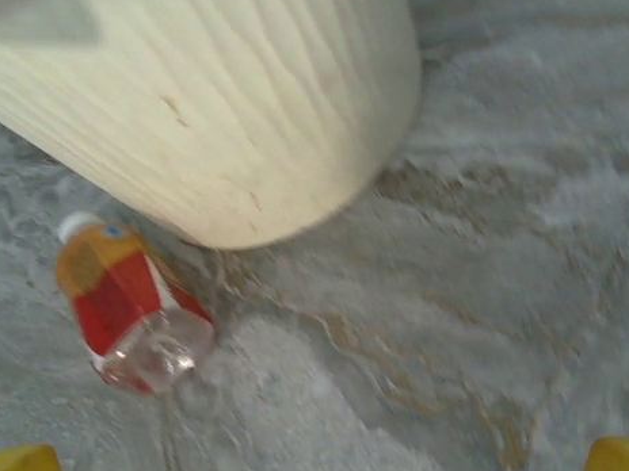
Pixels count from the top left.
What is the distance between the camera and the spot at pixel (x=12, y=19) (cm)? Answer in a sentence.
In this image, the depth of the spot at pixel (x=12, y=19) is roughly 16.9 cm.
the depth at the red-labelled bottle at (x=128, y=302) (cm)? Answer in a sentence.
The camera is separated from the red-labelled bottle at (x=128, y=302) by 26.7 cm.
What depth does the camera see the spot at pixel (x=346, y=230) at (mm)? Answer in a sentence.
From the lens, the spot at pixel (x=346, y=230) is about 308 mm away.
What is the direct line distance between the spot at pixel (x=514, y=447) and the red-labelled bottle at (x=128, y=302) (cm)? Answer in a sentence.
A straight line from the spot at pixel (x=514, y=447) to the red-labelled bottle at (x=128, y=302) would be 19.4 cm long.
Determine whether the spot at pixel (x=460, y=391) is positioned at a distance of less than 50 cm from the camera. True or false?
true
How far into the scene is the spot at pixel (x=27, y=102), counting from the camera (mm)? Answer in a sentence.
The depth of the spot at pixel (x=27, y=102) is 208 mm.
